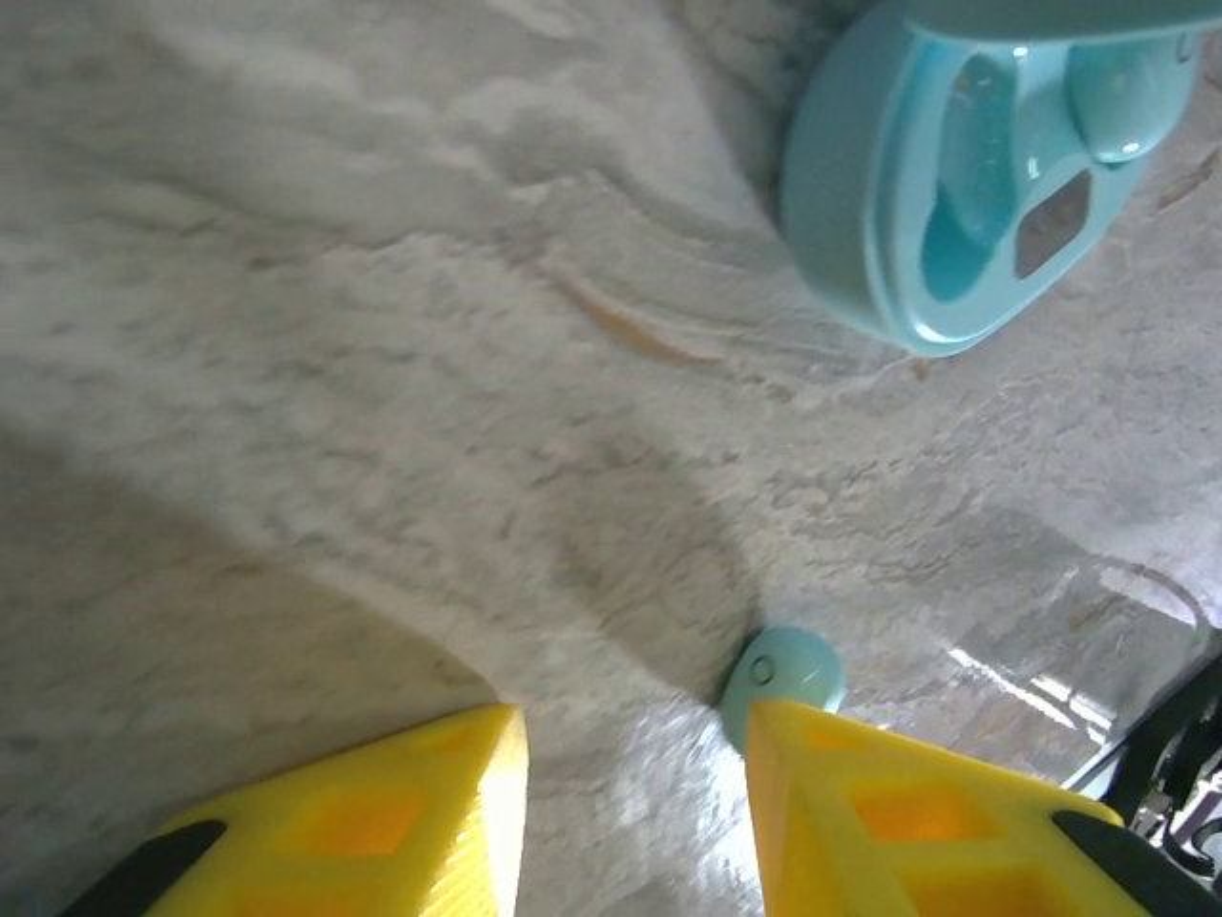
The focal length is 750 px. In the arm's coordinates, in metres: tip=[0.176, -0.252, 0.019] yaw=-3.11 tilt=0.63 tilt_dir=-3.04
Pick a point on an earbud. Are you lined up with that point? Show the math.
Earbud: pixel (783, 679)
Going straight down, the gripper lands at: (592, 702)
Offset right in the picture ≈ 0.027 m
Offset up in the picture ≈ -0.004 m
Picture right, in the arm's axes = (cos(yaw), sin(yaw)) = (cos(-3.11), sin(-3.11)) = (-1.000, -0.032)
Picture up, in the arm's axes = (-sin(yaw), cos(yaw)) = (0.032, -1.000)
Move = offset right · picture right + offset up · picture up = 0.027 · (-1.000, -0.032) + (-0.004) · (0.032, -1.000) = (-0.027, 0.003) m
Goal = tip + move = (0.176, -0.252) + (-0.027, 0.003) = (0.149, -0.249) m
Length of the move = √((-0.027)² + 0.003²) = 0.027 m
Lined up (within 0.02 m)? 0.027 ≥ 0.02, so no
